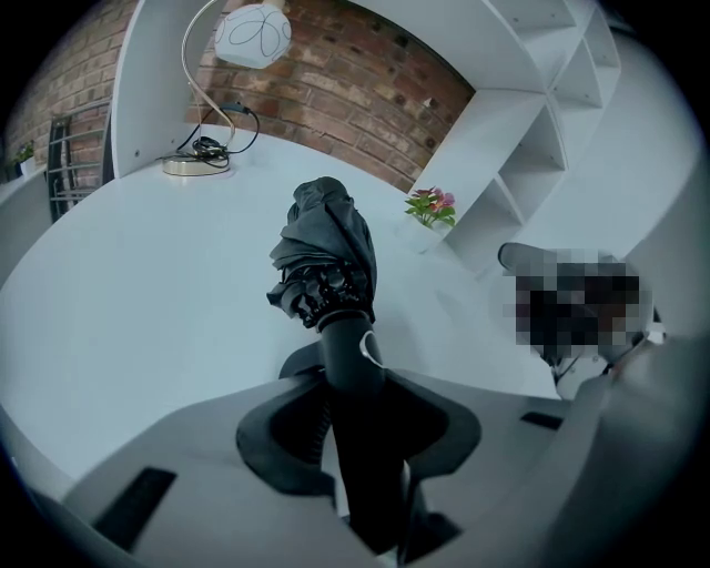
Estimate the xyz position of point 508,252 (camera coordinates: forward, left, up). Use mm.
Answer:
(139, -163, 35)

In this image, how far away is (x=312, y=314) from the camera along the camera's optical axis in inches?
4.11

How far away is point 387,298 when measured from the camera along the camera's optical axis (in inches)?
9.82

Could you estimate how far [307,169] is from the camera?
1.216 ft

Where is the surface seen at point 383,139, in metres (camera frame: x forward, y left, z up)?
(0.432, -0.092, 0.470)

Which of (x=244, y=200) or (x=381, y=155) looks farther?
(x=381, y=155)

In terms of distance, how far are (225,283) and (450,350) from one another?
337 millimetres

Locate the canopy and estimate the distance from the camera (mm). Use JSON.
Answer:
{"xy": [327, 250], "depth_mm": 107}

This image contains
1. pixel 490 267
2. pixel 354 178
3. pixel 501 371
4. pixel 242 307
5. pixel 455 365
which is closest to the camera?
pixel 242 307

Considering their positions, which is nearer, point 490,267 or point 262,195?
point 262,195

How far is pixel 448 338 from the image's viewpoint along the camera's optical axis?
270 millimetres

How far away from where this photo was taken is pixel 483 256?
508 mm

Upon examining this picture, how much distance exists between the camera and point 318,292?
105mm

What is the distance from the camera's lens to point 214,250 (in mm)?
154

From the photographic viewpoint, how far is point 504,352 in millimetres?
368

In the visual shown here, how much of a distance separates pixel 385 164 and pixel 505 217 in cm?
45.1

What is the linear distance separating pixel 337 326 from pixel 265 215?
0.213 meters

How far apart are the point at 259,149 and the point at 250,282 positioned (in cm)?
39.7

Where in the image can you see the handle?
(353, 365)
